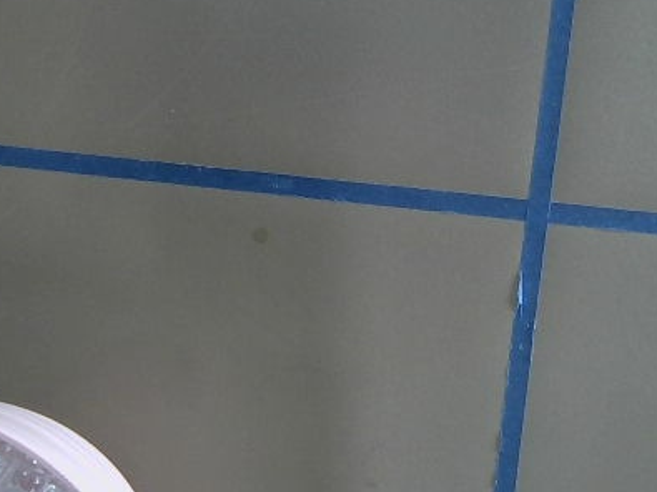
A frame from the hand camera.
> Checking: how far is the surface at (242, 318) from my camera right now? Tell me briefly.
About 37.6cm.
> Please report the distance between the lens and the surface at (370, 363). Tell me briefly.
About 37.2cm.
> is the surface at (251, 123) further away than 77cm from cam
no
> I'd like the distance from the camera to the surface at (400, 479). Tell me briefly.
Somewhere near 37.4cm.
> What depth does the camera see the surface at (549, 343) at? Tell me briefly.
Approximately 36.3cm.
